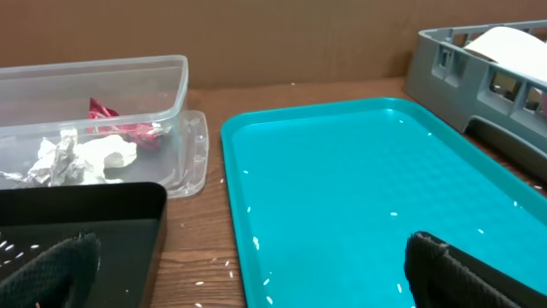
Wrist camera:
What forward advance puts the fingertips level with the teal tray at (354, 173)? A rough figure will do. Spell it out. Twenty-four centimetres.
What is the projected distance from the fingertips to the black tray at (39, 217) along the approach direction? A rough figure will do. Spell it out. Eighteen centimetres.
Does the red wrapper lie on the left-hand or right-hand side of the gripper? Left.
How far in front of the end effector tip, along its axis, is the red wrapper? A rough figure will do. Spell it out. Twenty-one centimetres.
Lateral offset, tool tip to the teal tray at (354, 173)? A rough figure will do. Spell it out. Right by twelve centimetres.
